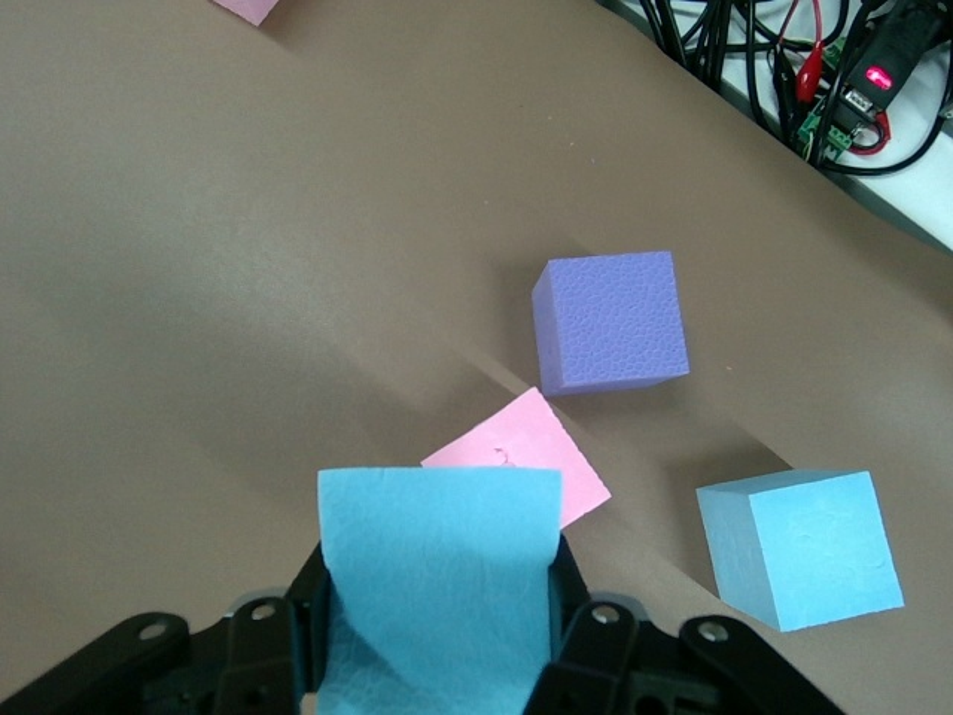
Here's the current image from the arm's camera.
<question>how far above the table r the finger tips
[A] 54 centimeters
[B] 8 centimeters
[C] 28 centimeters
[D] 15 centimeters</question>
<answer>[D] 15 centimeters</answer>
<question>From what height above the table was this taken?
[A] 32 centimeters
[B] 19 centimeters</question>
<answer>[A] 32 centimeters</answer>
